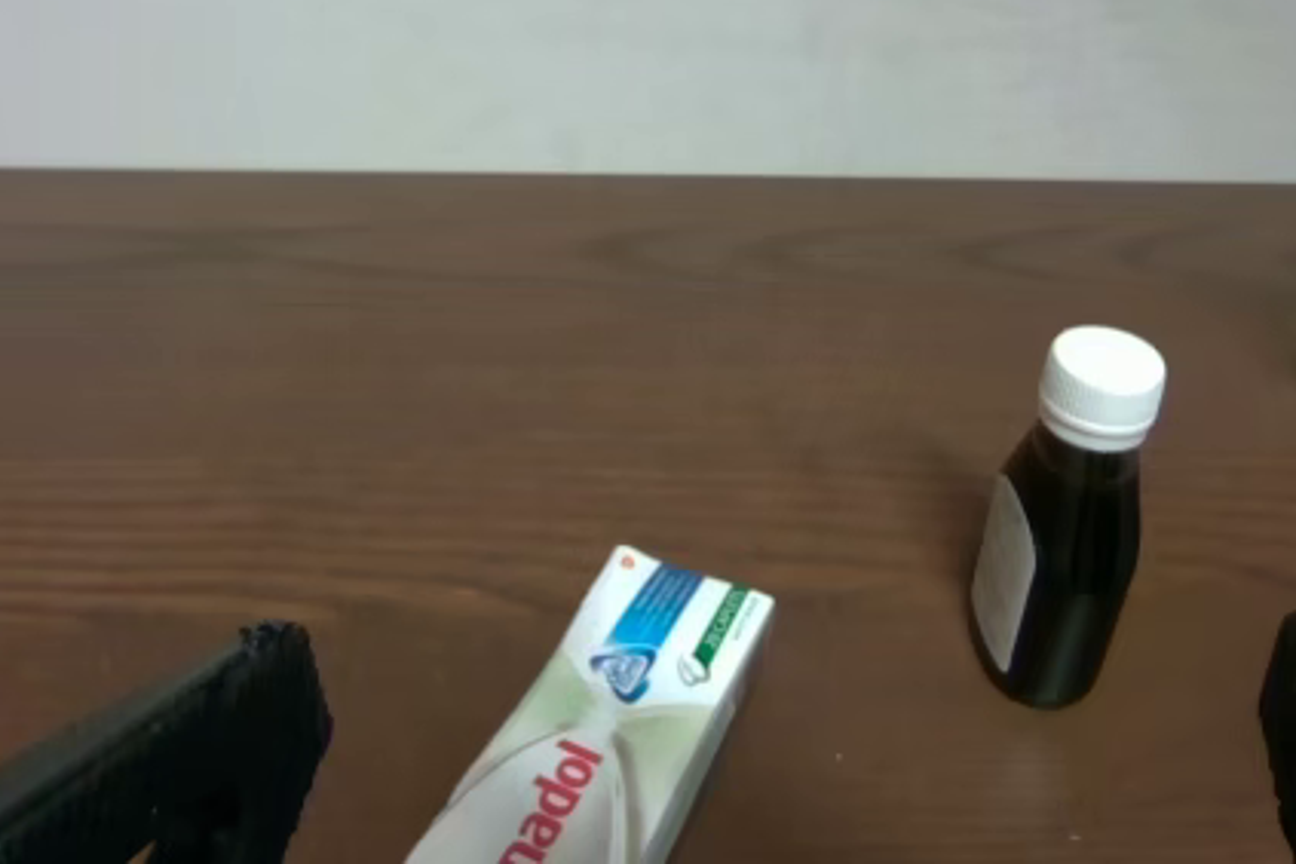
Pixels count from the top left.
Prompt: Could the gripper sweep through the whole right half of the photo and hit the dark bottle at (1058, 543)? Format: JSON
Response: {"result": "yes"}

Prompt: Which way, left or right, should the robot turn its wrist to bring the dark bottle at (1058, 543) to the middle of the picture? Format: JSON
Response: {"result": "right"}

